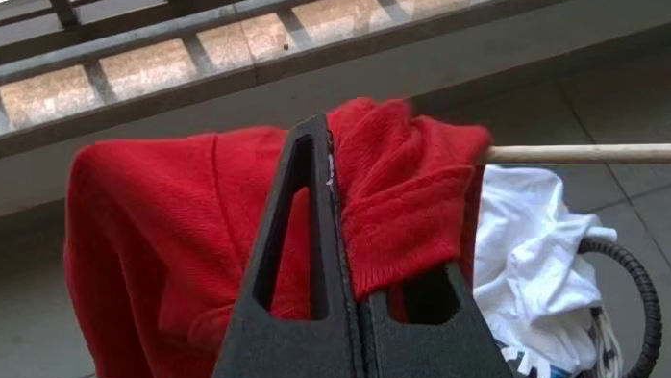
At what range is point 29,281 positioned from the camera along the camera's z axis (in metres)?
0.929

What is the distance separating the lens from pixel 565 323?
56.7cm

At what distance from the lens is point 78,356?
0.891 meters

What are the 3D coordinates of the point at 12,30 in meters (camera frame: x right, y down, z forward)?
(-0.396, -0.194, 0.720)

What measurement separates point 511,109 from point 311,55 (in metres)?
0.449

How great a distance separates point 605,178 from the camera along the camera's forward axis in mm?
1053

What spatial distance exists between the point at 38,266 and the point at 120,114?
1.114ft

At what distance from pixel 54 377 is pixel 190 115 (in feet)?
1.400

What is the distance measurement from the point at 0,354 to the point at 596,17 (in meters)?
1.037

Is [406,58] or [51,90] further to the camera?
[406,58]

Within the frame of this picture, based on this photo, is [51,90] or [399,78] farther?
[399,78]

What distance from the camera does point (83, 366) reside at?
88.5cm

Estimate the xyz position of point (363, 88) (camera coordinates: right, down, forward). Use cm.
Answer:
(3.9, -15.1, 93.6)

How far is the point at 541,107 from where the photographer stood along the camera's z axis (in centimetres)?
110.2

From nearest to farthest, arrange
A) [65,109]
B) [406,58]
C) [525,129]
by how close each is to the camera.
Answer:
[65,109]
[406,58]
[525,129]

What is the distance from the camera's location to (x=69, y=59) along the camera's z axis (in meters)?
0.763

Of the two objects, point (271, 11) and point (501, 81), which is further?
point (501, 81)

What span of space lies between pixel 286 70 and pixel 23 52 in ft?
1.079

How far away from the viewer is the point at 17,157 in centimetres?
78.1

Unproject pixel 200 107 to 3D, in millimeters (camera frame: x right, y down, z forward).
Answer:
(-183, -110, 823)

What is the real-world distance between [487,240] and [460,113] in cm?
53.5

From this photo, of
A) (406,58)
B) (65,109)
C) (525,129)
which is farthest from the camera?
(525,129)

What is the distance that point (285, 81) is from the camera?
852 millimetres
